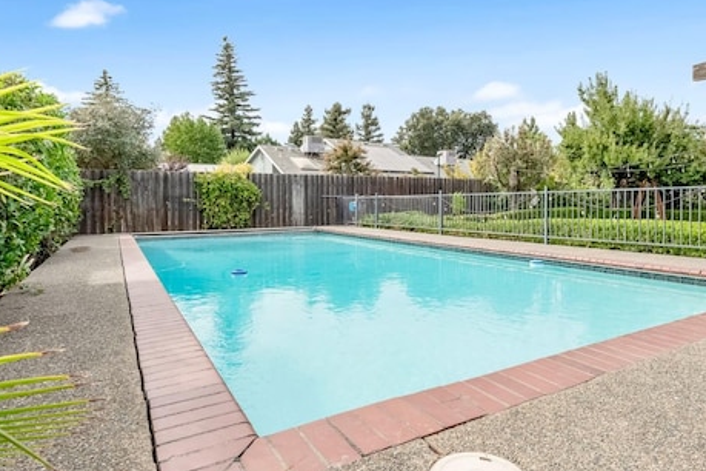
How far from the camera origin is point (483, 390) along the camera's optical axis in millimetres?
2488

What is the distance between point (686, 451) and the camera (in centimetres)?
182

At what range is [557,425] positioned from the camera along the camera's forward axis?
2066mm

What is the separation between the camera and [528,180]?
19.2 metres

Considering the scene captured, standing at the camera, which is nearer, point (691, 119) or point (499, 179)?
point (691, 119)

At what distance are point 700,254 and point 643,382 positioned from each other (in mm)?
6058

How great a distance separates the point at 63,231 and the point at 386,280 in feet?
22.3

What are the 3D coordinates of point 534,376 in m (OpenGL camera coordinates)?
(0.97, -0.75, -2.63)

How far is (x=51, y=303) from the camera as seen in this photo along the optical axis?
4.69 metres

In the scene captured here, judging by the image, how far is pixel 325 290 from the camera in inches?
280

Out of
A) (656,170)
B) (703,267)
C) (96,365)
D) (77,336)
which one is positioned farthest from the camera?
(656,170)

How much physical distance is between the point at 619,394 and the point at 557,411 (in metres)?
0.39

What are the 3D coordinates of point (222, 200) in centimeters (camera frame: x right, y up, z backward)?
(-394, 109, -1565)

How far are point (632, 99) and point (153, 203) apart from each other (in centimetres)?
1456

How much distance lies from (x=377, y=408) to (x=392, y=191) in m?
16.6

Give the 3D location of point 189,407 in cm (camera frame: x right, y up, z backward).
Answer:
(-73, -78, -241)

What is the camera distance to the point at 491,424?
2.13m

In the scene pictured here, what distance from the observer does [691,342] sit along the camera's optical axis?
3.07 metres

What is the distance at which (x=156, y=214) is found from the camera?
15.1m

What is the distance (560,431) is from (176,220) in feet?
48.4

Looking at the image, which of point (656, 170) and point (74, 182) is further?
point (656, 170)

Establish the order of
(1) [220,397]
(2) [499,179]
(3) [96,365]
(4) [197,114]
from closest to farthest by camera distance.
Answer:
(1) [220,397] → (3) [96,365] → (2) [499,179] → (4) [197,114]

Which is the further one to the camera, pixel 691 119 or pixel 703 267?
pixel 691 119
